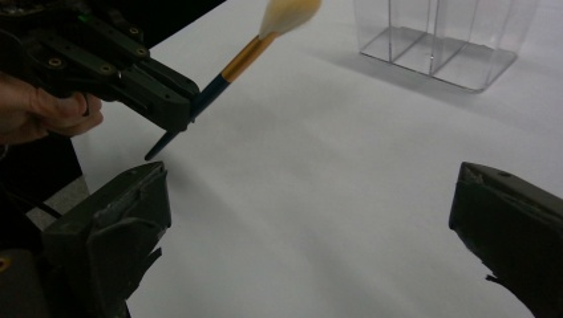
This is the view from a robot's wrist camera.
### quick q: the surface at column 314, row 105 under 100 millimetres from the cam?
No

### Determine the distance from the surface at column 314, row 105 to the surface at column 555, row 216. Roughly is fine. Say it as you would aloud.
Two hundred twenty-eight millimetres

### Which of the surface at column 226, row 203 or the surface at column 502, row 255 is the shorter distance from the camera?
The surface at column 502, row 255

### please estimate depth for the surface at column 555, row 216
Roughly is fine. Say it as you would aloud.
Sixty millimetres

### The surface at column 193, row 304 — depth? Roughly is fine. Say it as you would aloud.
One hundred ninety-five millimetres

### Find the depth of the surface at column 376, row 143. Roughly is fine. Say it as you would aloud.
Two hundred twenty-nine millimetres

